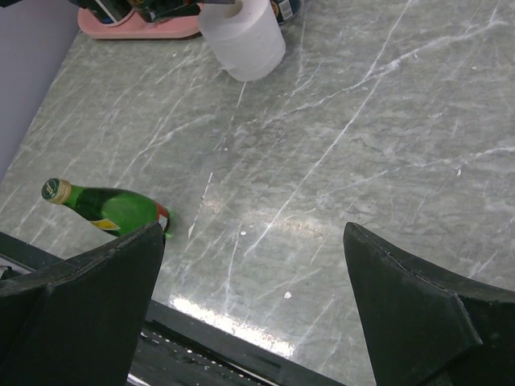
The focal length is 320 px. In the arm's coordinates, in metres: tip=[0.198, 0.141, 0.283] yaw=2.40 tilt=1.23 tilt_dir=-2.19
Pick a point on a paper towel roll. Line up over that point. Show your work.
Paper towel roll: at (240, 31)
Spot straight below the gripper: (335, 274)
Error right in the image ≈ -0.094 m
Error up in the image ≈ 0.326 m
Image right, in the arm's axes = (cos(yaw), sin(yaw)) = (cos(2.40), sin(2.40)) = (-0.737, 0.675)
Image up, in the arm's axes = (-sin(yaw), cos(yaw)) = (-0.675, -0.737)
Move = error right · image right + error up · image up = -0.094 · (-0.737, 0.675) + 0.326 · (-0.675, -0.737) = (-0.151, -0.304) m
Goal = tip + move = (0.198, 0.141) + (-0.151, -0.304) = (0.047, -0.163) m
Length of the move = √((-0.151)² + (-0.304)²) = 0.339 m
Lined up before the move (within 0.02 m)? 0.339 ≥ 0.02, so no
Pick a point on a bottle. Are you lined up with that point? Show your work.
Bottle: at (117, 211)
Spot straight below the gripper: (335, 274)
Error right in the image ≈ -0.256 m
Error up in the image ≈ 0.077 m
Image right, in the arm's axes = (cos(yaw), sin(yaw)) = (cos(2.40), sin(2.40)) = (-0.737, 0.675)
Image up, in the arm's axes = (-sin(yaw), cos(yaw)) = (-0.675, -0.737)
Move = error right · image right + error up · image up = -0.256 · (-0.737, 0.675) + 0.077 · (-0.675, -0.737) = (0.137, -0.230) m
Goal = tip + move = (0.198, 0.141) + (0.137, -0.230) = (0.335, -0.089) m
Length of the move = √(0.137² + (-0.230)²) = 0.268 m
Lined up (within 0.02 m)? 0.268 ≥ 0.02, so no
